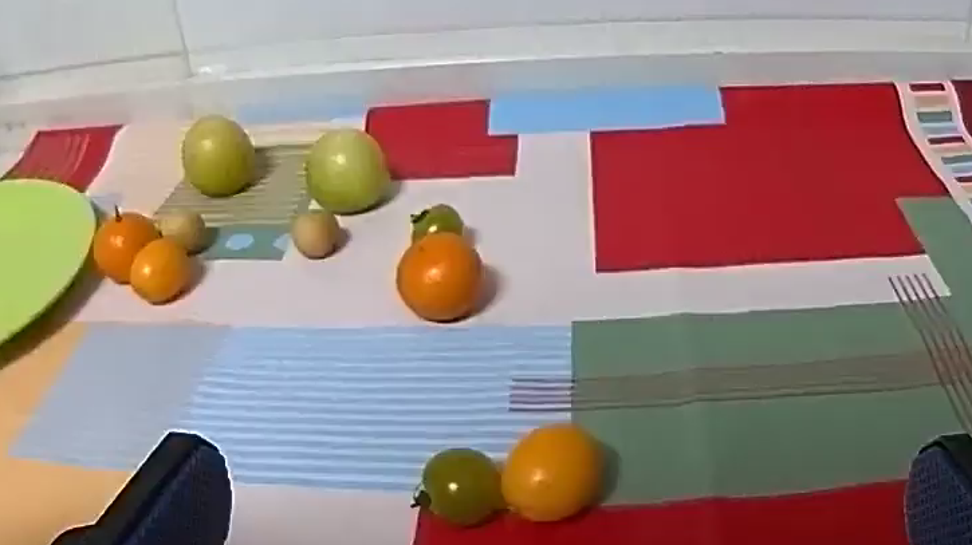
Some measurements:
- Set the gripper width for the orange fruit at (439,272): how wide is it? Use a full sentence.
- The real width of the orange fruit at (439,272) is roughly 4.0 centimeters.
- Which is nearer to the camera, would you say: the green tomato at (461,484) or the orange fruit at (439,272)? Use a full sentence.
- Looking at the green tomato at (461,484) and the orange fruit at (439,272), what sits nearer the lens is the green tomato.
